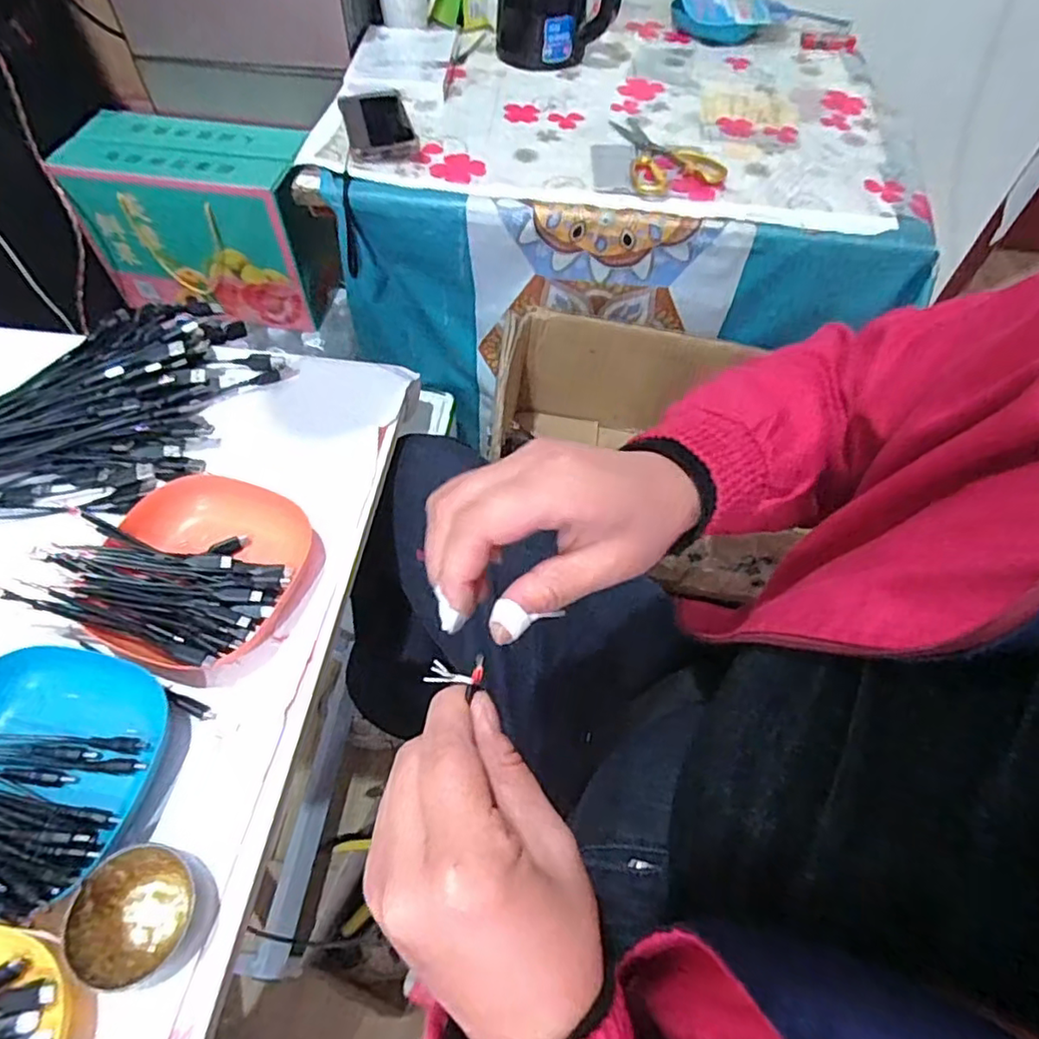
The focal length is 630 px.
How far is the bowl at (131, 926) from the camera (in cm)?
32.8
